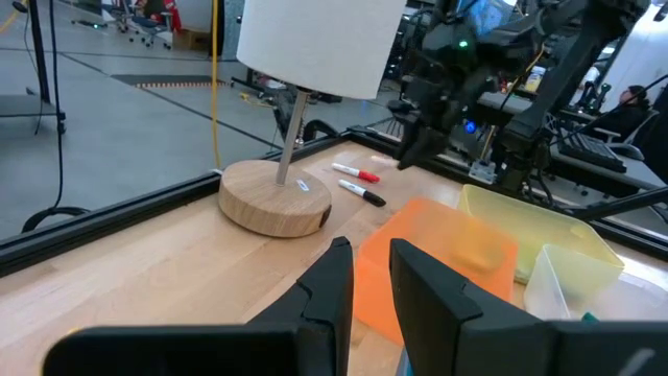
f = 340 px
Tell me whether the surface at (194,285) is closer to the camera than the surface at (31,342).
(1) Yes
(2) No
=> 2
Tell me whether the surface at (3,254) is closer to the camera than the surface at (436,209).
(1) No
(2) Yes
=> 2
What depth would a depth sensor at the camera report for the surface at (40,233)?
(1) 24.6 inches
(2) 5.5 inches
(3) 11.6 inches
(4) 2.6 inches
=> 3
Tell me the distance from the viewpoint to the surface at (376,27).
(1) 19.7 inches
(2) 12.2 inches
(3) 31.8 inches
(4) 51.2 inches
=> 2
